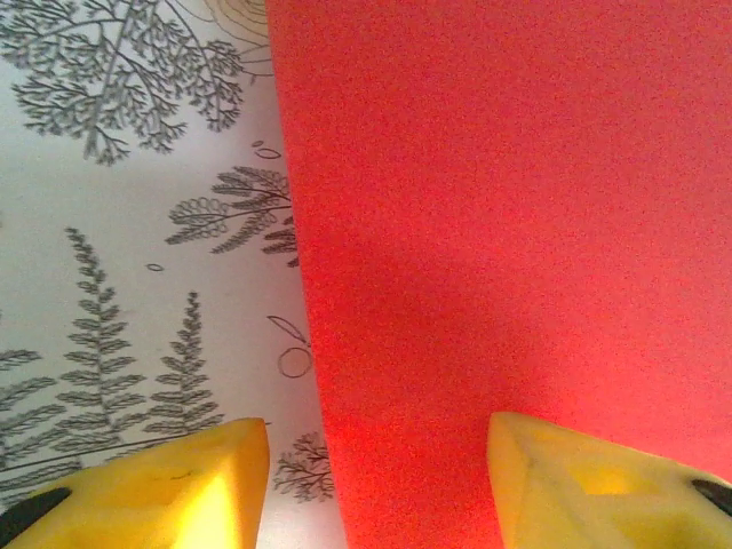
Input: Seen from the camera, which is farther off, the spot at pixel x=82, y=261 or the spot at pixel x=668, y=109? Reply in plain English.
Output: That's the spot at pixel x=668, y=109.
Input: Work out whether the spot at pixel x=156, y=499 or the spot at pixel x=450, y=117 is the more distant one. Reply in plain English.
Output: The spot at pixel x=450, y=117 is farther.
Input: what's the real distance the spot at pixel x=528, y=199 to the spot at pixel x=156, y=499
Reply in plain English.
Output: 10.9 cm
